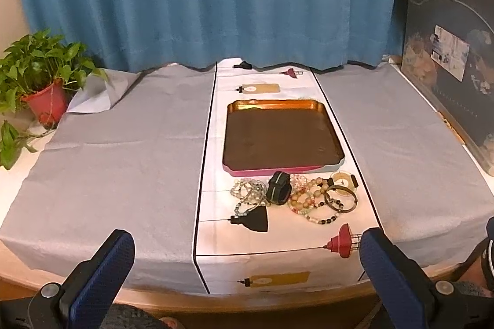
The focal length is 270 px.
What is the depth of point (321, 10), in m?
0.700
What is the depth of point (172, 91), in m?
0.813
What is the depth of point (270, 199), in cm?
45.8
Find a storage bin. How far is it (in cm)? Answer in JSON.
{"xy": [462, 63], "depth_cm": 51.4}
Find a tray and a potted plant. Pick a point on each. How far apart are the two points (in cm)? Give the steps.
Tray: at (269, 137), depth ≈ 62.8 cm
Potted plant: at (39, 73), depth ≈ 60.0 cm
Difference across the image ≈ 68.6 cm
Depth difference = 62.8 − 60.0 = 2.8 cm
Distance = √(difference across the image² + depth difference²) = √(68.6² + 2.8²) = 68.7 cm
